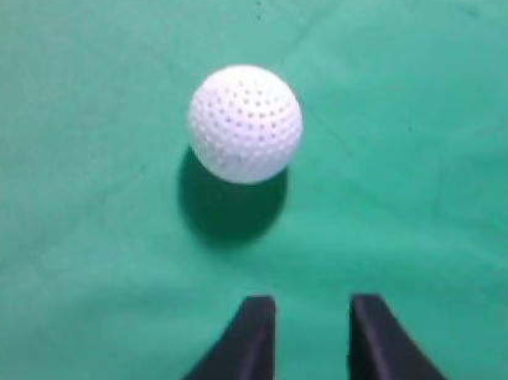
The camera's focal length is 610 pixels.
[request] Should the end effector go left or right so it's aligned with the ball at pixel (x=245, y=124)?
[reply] left
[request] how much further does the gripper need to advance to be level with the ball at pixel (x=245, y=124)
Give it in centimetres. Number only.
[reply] 8.7
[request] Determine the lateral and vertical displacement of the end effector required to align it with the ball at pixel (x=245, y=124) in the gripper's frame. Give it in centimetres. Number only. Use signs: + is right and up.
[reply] -2.2, 2.0
